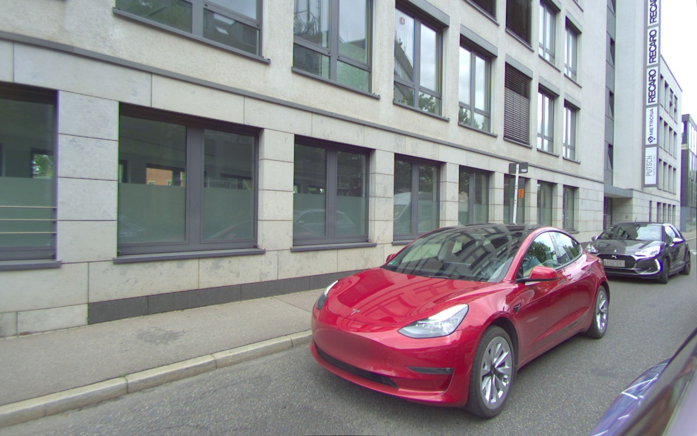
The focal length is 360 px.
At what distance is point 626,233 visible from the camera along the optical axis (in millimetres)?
10969

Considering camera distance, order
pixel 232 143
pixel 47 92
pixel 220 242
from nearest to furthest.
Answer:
1. pixel 47 92
2. pixel 220 242
3. pixel 232 143

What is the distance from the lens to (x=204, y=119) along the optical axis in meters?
5.57

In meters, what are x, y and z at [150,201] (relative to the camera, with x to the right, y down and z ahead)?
(-2.77, -0.16, 5.18)

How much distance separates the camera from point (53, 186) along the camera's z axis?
447cm

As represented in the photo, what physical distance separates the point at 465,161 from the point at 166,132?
24.9 feet

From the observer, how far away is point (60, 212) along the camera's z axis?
4325mm

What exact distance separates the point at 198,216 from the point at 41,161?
1.97m

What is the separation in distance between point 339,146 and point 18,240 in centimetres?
517

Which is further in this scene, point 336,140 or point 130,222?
point 336,140

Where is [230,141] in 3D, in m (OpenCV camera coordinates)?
(-2.62, -1.60, 8.35)

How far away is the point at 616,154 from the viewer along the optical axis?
80.1 feet

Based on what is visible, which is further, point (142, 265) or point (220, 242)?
point (220, 242)

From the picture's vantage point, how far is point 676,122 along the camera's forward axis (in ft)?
111

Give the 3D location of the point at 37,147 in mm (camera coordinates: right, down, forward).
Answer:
(-3744, -780, 4398)

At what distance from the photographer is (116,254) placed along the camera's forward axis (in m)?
4.78

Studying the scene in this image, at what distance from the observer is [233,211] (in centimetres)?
595

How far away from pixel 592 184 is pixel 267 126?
58.0 feet

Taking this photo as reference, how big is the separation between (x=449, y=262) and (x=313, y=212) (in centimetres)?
310

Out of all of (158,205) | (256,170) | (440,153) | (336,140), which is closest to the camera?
(158,205)

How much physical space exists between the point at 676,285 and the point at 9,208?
12398 millimetres

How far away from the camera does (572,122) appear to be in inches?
669
